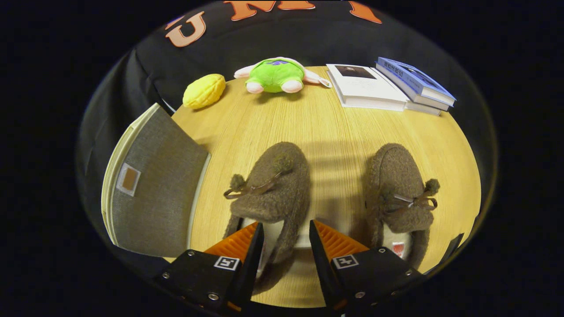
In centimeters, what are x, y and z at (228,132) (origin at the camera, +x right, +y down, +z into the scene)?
(-13.6, -8.5, 31.4)

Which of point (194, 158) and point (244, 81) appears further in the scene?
point (244, 81)

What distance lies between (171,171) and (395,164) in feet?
1.031

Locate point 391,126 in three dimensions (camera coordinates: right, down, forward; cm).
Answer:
(21.8, -9.1, 23.3)

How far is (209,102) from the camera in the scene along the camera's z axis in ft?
1.300

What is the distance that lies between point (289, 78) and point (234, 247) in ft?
1.159

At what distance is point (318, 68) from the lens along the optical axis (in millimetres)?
452

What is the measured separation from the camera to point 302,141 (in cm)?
25.6

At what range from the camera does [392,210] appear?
0.105 m

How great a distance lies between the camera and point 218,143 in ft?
0.989

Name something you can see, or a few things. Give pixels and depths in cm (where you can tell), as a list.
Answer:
- storage box (150, 189)
- desk (335, 123): 26.4 cm

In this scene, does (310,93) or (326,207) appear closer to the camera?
(326,207)

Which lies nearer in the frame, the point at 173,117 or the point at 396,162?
the point at 396,162

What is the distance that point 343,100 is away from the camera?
28.0 cm

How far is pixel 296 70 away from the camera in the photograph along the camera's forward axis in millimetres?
273

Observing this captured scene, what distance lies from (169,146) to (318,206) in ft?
0.825

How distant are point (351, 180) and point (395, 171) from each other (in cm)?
7.7

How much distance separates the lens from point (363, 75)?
0.978 ft
